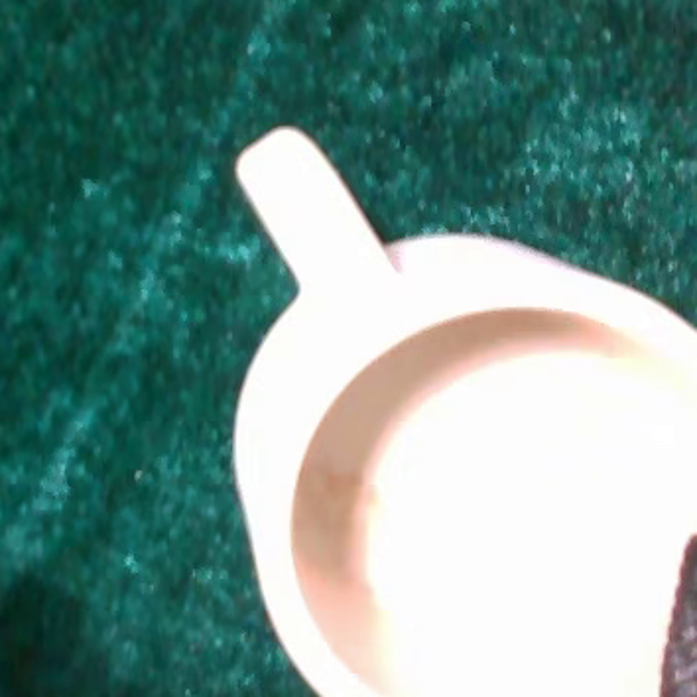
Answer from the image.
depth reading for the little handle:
13.0 centimeters
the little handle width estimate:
1.1 centimeters
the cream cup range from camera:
15.9 centimeters
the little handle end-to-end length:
2.0 centimeters
